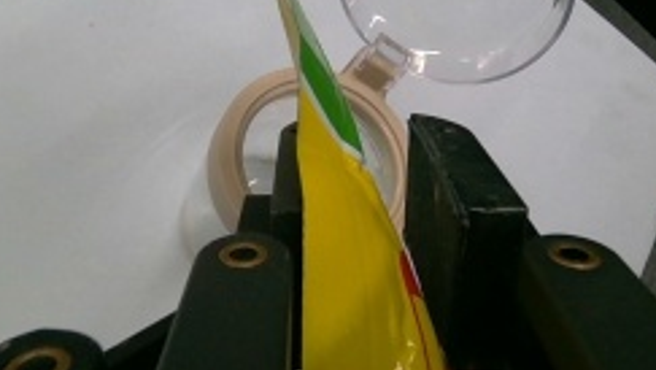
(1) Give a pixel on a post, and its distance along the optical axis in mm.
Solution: post not visible
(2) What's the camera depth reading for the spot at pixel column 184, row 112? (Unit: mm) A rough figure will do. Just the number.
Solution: 302
